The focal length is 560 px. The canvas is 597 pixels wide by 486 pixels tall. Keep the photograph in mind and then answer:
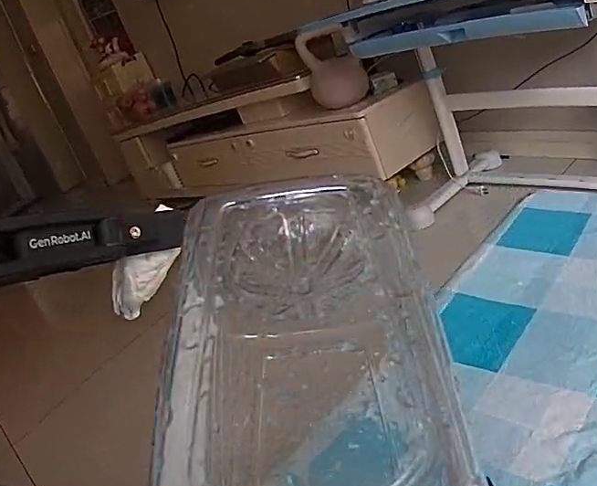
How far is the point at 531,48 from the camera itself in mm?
1393

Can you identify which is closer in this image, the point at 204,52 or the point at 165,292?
the point at 165,292

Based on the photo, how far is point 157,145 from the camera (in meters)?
2.515

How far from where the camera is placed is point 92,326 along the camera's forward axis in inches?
68.53

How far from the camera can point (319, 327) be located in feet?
0.388

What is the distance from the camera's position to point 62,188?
4733mm

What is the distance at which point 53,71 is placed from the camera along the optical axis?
387.0 centimetres

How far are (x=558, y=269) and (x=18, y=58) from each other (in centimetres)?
500.5

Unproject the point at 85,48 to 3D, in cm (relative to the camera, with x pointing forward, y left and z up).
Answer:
(364.1, 149.8, 142.9)

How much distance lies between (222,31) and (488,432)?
233.4 cm

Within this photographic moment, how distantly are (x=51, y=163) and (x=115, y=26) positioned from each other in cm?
216.1

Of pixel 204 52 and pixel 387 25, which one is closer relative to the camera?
pixel 387 25

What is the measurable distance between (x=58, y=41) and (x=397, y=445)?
14.608 ft

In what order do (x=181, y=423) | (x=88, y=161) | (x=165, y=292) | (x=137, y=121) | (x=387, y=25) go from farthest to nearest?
(x=88, y=161), (x=137, y=121), (x=165, y=292), (x=387, y=25), (x=181, y=423)

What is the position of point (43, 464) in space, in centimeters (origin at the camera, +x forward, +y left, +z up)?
(114.0, 60.6, -48.7)

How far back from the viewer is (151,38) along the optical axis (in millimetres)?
2719

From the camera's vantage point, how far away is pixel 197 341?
0.118 meters

